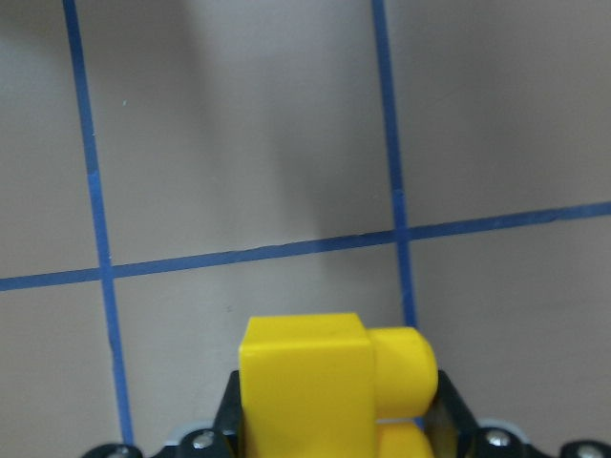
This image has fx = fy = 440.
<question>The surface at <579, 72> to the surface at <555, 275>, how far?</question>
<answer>0.155 m</answer>
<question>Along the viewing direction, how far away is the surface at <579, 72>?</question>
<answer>0.333 m</answer>
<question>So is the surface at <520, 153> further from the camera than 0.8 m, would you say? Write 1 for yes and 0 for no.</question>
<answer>0</answer>
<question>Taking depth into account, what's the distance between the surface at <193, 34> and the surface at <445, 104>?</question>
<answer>0.203 m</answer>
